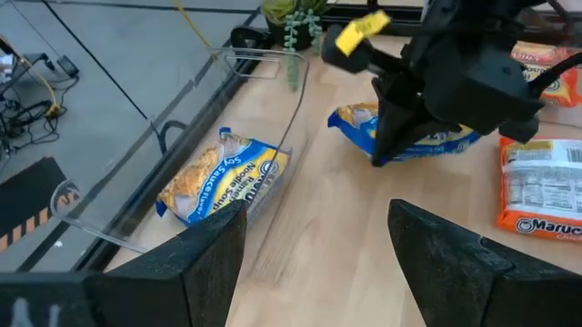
[INFO] lateral correction for the blue-and-yellow Maruchan noodle packet @ (235, 173): left
[INFO] the round logo @ (524, 226) along-axis distance ahead of gripper (cm): 14
[INFO] the orange Maruchan chicken packet @ (540, 163) left or right of hand: right
[INFO] the orange Maruchan chicken packet @ (540, 163) forward separation from the fingertips along the gripper's pointing direction (cm): 18
[INFO] Wrist camera up/down from the tool axis toward the round logo @ (524, 226): down
[INFO] jaw tips to the blue-and-yellow Maruchan noodle packet @ (235, 173) forward along the approach axis (cm): 20
[INFO] lateral correction for the round logo @ (524, 226) (cm): right: 20
